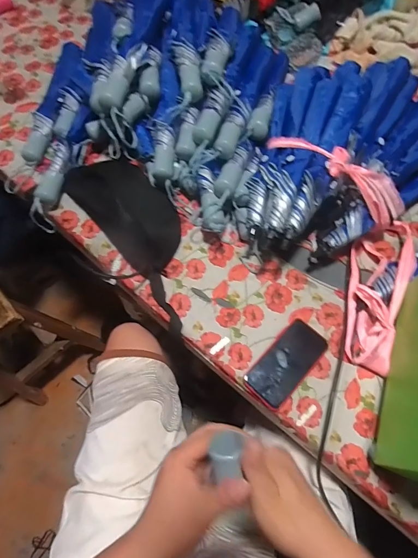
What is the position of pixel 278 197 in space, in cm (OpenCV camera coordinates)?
(11.0, -12.8, 52.2)

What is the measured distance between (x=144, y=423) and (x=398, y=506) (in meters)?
0.38

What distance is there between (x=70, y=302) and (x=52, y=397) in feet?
1.18

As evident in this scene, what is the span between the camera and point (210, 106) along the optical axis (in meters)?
0.60

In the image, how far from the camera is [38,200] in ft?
2.00

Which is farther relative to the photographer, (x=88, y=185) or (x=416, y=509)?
(x=88, y=185)

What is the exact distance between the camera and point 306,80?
58.6 centimetres

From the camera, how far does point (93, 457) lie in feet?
1.56

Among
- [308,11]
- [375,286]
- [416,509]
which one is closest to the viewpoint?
[416,509]

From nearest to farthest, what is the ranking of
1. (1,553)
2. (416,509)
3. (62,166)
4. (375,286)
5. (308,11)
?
(416,509)
(375,286)
(62,166)
(308,11)
(1,553)

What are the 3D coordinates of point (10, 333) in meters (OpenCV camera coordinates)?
(-0.782, 0.216, 1.299)

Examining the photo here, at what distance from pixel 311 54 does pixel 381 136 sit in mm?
364

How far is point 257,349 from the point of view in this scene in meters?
0.54

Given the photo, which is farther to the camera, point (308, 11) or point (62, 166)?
point (308, 11)

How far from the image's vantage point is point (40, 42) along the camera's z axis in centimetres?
83.7

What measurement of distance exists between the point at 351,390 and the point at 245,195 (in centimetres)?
36.4

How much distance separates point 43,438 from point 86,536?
2.766 feet

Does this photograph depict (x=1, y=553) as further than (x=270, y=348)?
Yes

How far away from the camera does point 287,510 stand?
0.963 feet

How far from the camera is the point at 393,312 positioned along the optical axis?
0.55 metres

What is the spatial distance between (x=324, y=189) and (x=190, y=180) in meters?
0.24

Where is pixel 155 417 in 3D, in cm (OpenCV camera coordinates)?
(-8.2, 21.4, 51.1)

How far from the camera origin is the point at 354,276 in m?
0.58
